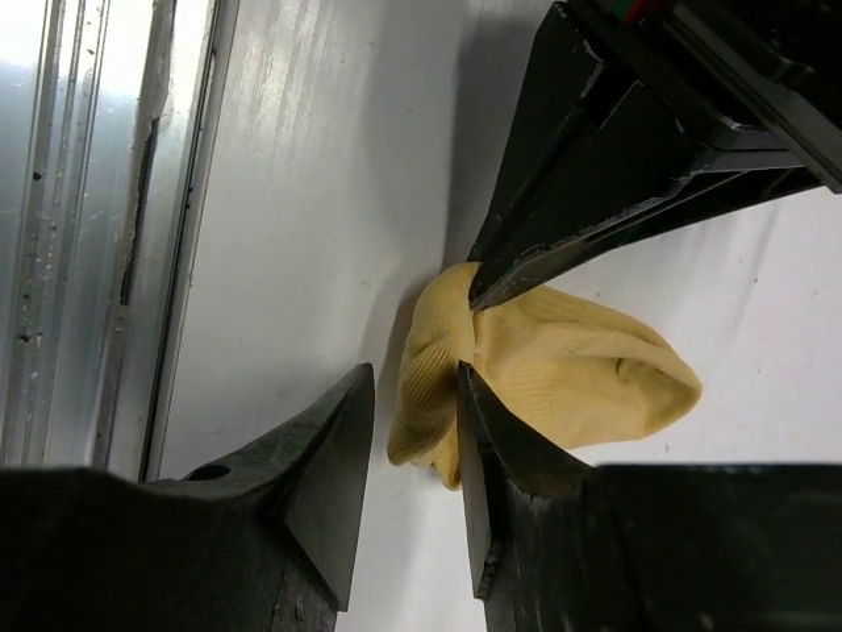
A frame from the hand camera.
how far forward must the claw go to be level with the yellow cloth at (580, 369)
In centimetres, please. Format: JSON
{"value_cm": 2.8}
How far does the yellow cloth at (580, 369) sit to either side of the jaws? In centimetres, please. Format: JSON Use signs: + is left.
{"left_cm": -6.2}
